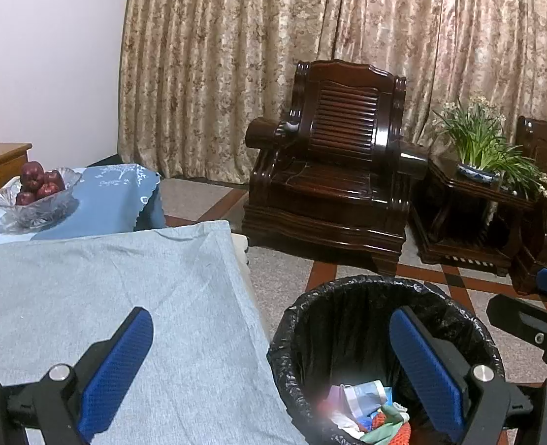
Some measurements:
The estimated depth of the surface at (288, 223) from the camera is one hundred forty-six centimetres.
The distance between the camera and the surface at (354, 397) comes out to forty-nine centimetres.
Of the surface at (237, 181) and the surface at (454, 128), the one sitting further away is the surface at (237, 181).
